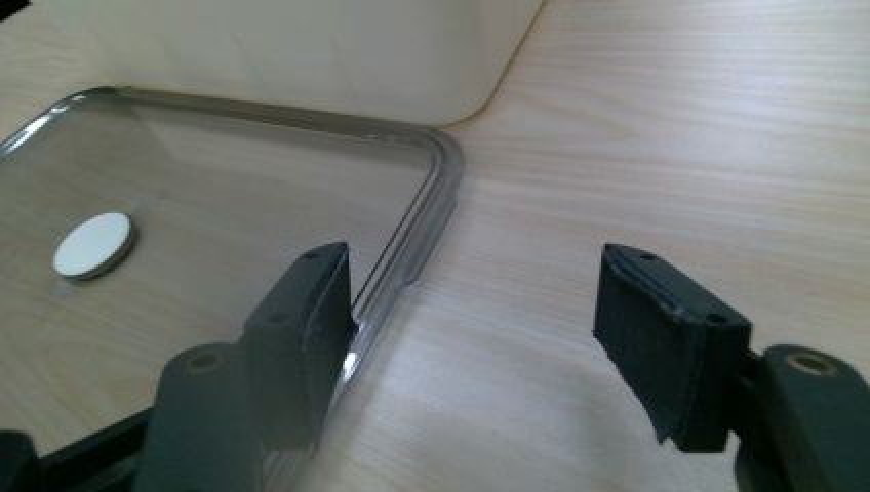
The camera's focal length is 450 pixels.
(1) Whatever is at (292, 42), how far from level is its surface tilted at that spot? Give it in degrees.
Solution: 86°
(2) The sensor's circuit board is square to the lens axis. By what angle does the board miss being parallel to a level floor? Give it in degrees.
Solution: 38°
